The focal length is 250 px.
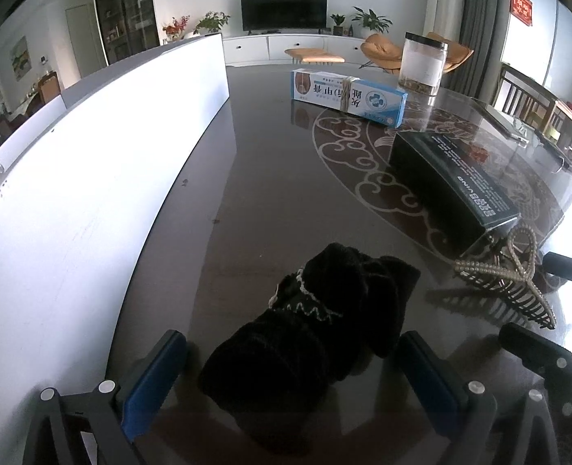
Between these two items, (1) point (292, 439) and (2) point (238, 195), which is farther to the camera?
(2) point (238, 195)

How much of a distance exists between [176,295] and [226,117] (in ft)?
0.72

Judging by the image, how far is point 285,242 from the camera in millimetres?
147

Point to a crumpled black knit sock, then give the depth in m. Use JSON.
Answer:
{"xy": [317, 338], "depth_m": 0.081}

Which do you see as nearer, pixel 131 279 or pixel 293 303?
pixel 293 303

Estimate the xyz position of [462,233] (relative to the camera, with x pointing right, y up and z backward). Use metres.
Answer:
(0.112, 0.002, -0.131)

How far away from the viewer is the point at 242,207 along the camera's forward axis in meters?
0.17

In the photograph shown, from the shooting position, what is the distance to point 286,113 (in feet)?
0.87

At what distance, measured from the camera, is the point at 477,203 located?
4.81 inches

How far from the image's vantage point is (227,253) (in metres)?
0.14

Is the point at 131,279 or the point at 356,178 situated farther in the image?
the point at 356,178

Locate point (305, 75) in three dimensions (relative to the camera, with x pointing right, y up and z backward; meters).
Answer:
(0.022, 0.192, -0.261)

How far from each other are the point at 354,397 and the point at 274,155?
0.18 metres

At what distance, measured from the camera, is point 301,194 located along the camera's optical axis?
0.17m

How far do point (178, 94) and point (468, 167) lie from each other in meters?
0.24

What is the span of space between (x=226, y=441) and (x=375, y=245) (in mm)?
134

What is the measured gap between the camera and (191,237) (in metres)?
0.15

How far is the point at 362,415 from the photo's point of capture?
0.09m
